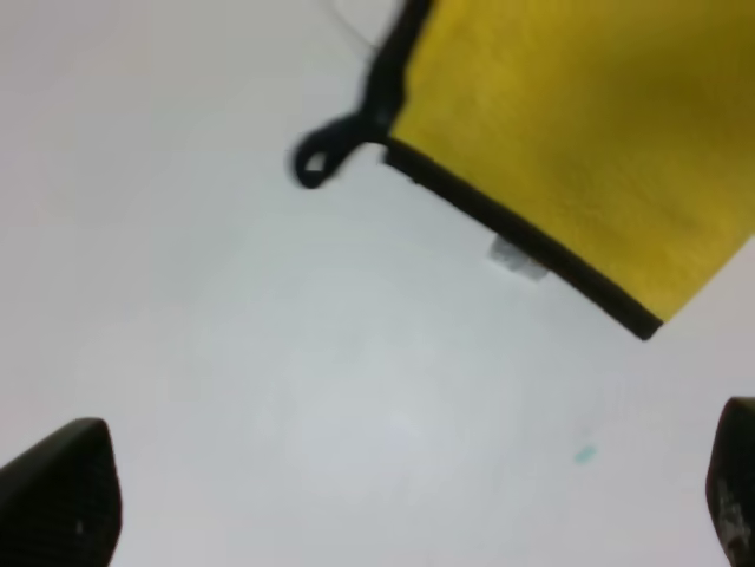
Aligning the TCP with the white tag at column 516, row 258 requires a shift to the right.
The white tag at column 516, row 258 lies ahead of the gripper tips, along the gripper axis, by 184 millimeters.
